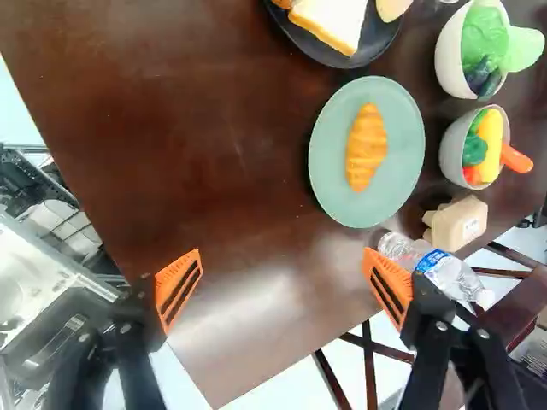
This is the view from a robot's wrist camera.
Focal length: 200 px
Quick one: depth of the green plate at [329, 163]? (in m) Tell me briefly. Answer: Looks like 0.355m.
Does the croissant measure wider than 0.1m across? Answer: no
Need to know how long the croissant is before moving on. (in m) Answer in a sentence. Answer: That's around 0.142m.
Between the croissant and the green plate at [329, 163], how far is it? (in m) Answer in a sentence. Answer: It comes to 0.063m.
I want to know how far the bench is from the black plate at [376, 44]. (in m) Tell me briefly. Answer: Just about 0.403m.
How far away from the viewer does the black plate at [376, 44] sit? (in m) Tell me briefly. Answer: 0.327m.
